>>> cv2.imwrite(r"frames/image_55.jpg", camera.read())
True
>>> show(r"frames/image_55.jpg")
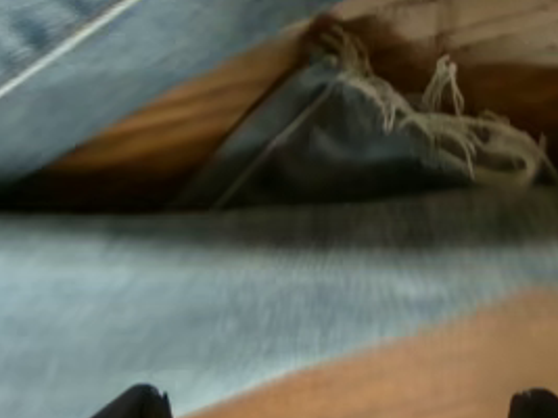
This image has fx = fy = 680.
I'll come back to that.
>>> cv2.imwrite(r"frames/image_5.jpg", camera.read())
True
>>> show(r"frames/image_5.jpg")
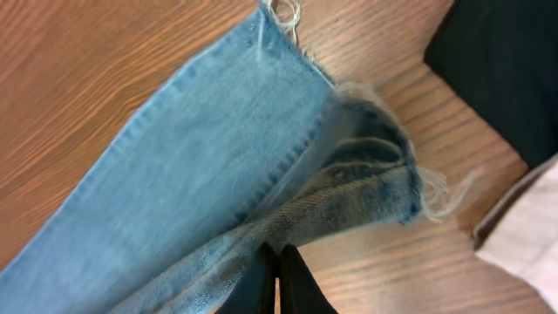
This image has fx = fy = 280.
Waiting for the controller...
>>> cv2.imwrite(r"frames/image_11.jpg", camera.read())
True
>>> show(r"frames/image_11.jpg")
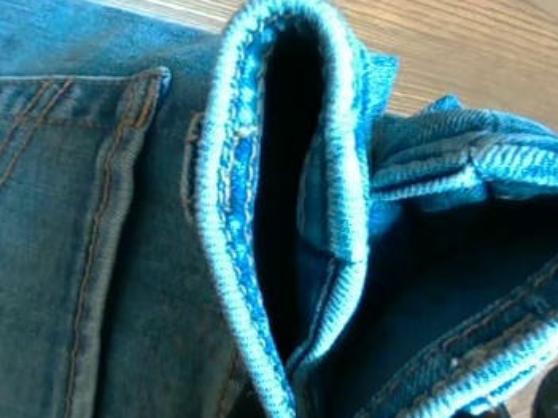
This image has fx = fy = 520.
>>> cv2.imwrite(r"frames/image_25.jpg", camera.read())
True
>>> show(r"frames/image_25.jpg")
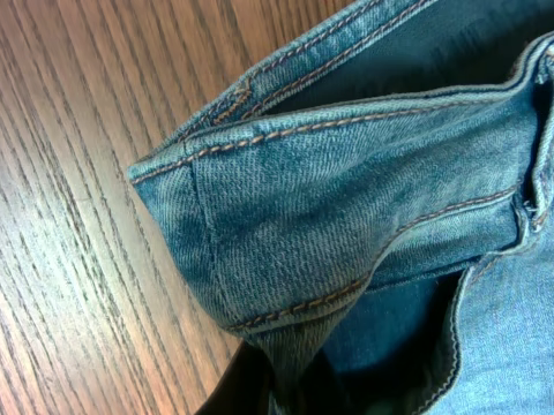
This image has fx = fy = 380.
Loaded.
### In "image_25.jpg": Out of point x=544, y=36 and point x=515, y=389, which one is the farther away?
Point x=515, y=389

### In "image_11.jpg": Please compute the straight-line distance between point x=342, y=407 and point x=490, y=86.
Around 19.9in

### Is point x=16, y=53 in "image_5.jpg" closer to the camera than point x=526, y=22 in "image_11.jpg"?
Yes

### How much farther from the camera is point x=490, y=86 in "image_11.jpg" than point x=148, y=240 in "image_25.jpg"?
14.7in

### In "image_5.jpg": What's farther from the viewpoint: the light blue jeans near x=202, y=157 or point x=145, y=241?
Point x=145, y=241

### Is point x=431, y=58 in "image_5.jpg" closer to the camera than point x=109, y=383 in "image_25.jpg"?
No

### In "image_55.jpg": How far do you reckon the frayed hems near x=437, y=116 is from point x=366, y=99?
Around 0.6in

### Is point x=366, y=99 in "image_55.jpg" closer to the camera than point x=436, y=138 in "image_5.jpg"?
Yes

